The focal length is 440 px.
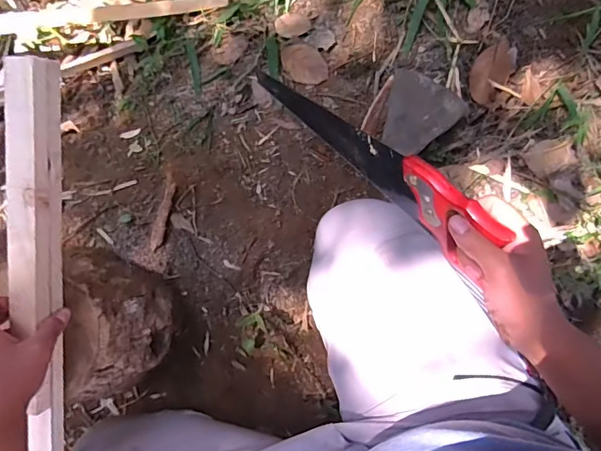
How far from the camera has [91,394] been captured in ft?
1.969

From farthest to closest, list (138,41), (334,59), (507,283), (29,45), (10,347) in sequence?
1. (29,45)
2. (138,41)
3. (334,59)
4. (10,347)
5. (507,283)

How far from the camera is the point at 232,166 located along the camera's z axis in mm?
767

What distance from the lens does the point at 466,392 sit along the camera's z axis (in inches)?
18.38

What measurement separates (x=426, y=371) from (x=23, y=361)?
42.2 centimetres

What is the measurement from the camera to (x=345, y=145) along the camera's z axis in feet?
1.799

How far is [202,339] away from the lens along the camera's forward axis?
0.738 metres

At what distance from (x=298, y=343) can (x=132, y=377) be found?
26.1cm

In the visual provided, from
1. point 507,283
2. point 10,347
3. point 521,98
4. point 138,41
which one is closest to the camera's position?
point 507,283

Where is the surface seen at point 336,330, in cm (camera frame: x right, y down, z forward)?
(5.0, 13.5, 56.8)

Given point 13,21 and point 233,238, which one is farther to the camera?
point 13,21

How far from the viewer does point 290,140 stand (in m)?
0.760

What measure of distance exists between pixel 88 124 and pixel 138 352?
481 mm

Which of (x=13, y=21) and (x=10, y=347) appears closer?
(x=10, y=347)

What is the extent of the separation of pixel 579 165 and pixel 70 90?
3.222 feet

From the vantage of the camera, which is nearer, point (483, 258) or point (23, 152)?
point (483, 258)

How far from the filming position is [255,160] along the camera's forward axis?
0.764m

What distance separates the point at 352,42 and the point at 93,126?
0.508 meters

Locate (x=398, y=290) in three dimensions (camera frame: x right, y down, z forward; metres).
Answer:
(0.120, 0.077, 0.517)

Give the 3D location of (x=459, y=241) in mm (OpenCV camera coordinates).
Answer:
(150, 15, 395)

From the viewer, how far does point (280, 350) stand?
2.448 feet

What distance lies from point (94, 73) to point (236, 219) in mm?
499

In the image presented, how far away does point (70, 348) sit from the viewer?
1.913 feet
